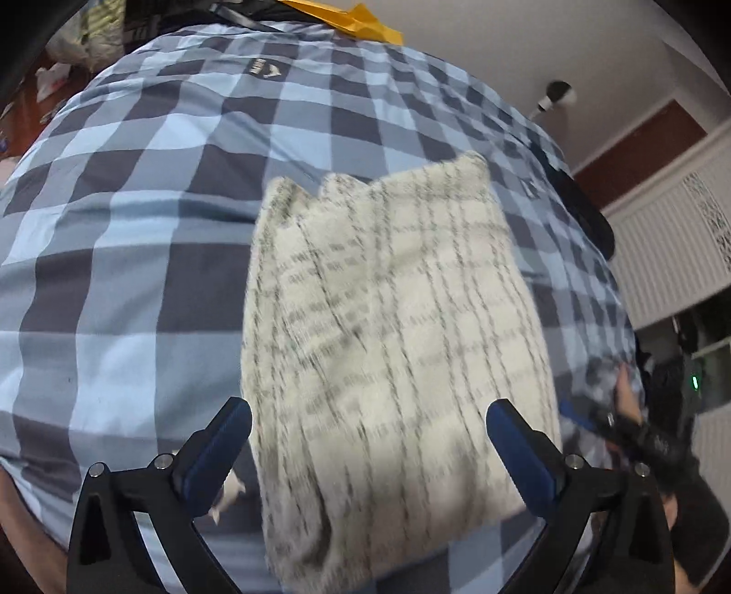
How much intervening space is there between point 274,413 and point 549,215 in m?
0.684

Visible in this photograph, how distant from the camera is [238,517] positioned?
0.142 meters

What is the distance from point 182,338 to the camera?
170 millimetres

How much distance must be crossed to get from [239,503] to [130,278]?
0.616ft

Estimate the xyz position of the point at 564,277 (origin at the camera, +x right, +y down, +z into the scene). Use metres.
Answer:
(0.382, -0.078, 0.453)

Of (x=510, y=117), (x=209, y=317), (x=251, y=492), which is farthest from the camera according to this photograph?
(x=510, y=117)

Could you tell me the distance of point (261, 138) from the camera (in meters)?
0.258

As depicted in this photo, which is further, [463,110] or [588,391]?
[463,110]

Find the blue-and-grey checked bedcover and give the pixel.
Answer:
(128, 256)

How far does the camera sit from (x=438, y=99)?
19.85 inches

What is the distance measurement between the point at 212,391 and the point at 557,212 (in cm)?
80.2

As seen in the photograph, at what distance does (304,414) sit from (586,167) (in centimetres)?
310.6

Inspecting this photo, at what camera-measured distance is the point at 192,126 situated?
0.731 feet

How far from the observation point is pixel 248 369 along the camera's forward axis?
0.172 meters

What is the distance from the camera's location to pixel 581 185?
1.911 meters

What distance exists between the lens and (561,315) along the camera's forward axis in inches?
15.48

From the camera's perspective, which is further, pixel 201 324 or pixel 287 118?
pixel 287 118

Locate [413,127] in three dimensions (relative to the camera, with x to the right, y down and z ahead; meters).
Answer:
(0.074, -0.325, 0.399)
